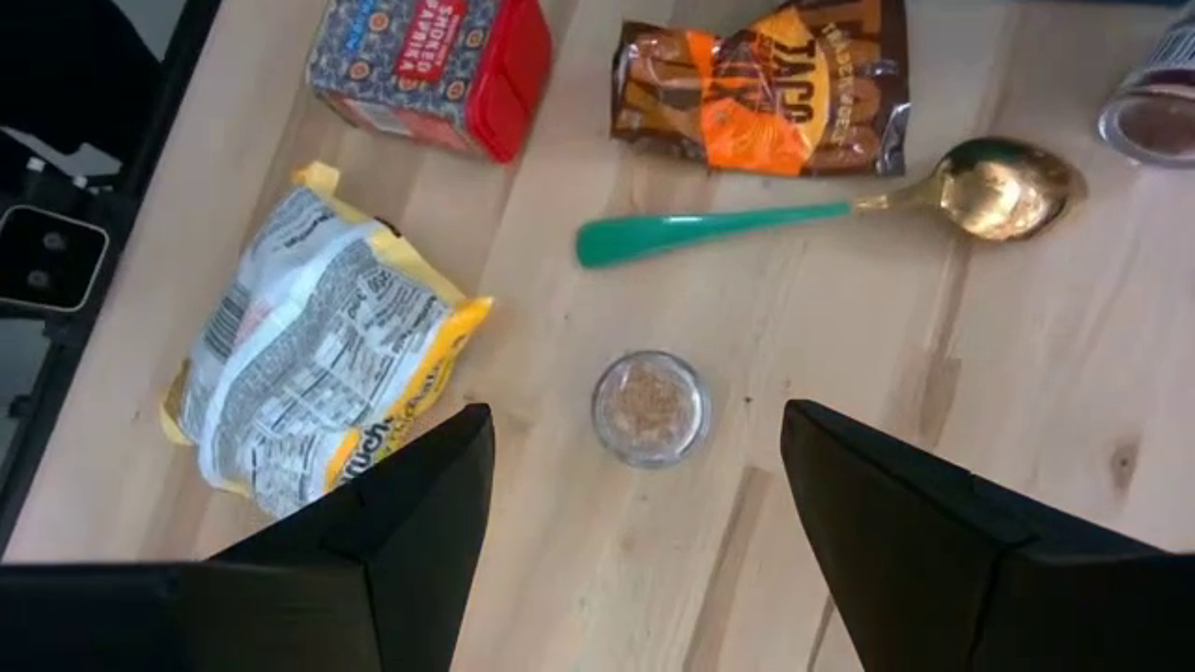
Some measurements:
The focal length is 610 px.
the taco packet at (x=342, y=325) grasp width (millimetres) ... 92
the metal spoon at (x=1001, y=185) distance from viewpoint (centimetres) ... 22.6
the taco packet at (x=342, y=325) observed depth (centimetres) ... 23.3
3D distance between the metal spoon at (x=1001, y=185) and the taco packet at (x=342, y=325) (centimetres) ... 25.5
